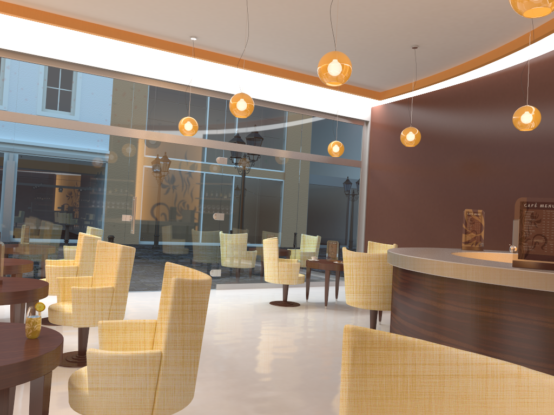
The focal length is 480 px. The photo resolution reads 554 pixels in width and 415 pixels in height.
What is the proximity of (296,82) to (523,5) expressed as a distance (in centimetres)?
656

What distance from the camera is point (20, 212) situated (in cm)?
694

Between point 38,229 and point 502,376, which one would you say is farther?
point 38,229

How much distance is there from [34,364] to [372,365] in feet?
4.76

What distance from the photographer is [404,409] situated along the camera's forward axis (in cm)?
130

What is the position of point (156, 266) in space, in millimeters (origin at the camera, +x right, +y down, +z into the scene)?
(-2006, 983, 7959)

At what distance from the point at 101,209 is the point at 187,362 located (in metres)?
5.72

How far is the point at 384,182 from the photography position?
383 inches

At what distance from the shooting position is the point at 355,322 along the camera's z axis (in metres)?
6.36

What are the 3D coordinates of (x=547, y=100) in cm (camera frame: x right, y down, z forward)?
(369, -147, 655)

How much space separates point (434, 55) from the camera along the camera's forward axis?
7523 millimetres

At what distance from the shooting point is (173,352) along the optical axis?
88.0 inches

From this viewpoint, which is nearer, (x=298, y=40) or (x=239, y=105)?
(x=239, y=105)

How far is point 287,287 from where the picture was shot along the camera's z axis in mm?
7416

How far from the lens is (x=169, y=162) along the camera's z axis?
8063mm

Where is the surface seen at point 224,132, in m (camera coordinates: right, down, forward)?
(-0.94, -1.34, 8.57)

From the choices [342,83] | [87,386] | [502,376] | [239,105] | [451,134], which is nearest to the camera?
[502,376]

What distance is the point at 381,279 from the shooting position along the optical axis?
534 cm

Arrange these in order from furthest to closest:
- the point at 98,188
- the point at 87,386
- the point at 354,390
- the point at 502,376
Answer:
the point at 98,188
the point at 87,386
the point at 354,390
the point at 502,376

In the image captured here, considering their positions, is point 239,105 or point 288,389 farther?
point 239,105

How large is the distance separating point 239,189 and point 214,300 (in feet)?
7.31

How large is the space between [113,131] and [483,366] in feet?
23.9

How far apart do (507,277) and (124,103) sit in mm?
6558
